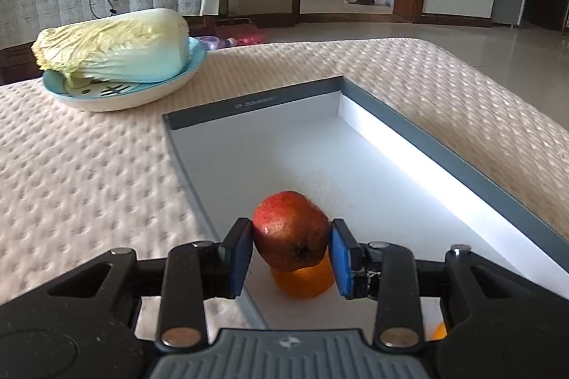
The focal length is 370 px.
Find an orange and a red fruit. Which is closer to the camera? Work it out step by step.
Orange: pixel (312, 280), depth ≈ 17.9 cm
Red fruit: pixel (290, 229), depth ≈ 14.0 cm
Compare the depths: 14.0 < 17.9
Closer to the camera: red fruit
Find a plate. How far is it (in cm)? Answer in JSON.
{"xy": [109, 100], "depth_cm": 32.5}
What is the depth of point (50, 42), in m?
0.358
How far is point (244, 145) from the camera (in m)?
0.310
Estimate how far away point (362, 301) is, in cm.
19.3
